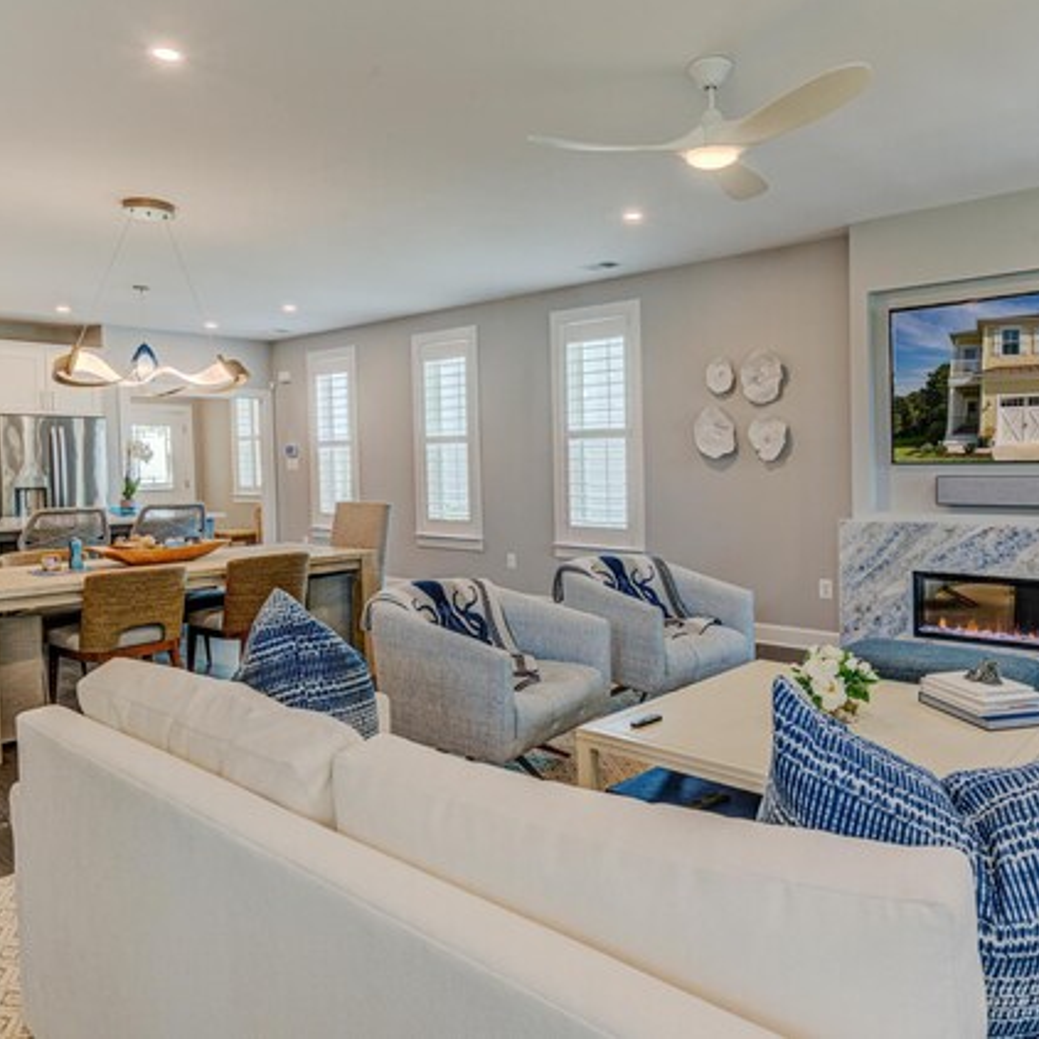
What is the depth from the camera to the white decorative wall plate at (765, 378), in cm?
575.4
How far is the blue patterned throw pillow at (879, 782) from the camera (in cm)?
105.8
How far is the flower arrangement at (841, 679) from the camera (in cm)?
252.0
